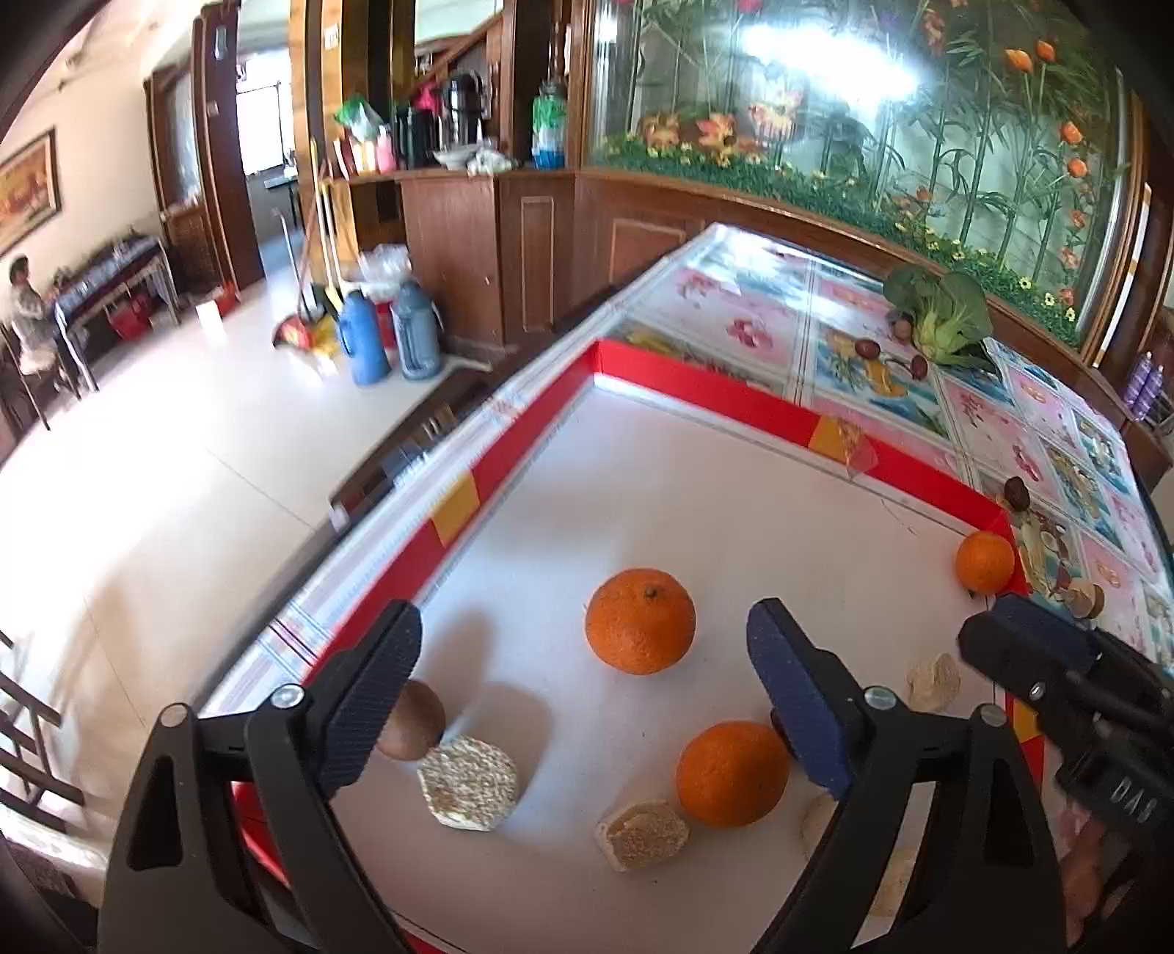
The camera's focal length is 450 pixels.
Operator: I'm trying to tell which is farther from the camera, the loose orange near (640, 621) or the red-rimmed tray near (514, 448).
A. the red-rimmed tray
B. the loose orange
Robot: A
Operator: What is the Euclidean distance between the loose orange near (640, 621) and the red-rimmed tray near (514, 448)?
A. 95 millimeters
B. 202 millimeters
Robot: A
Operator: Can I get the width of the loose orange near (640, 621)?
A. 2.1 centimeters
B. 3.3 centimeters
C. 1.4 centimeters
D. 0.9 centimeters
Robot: B
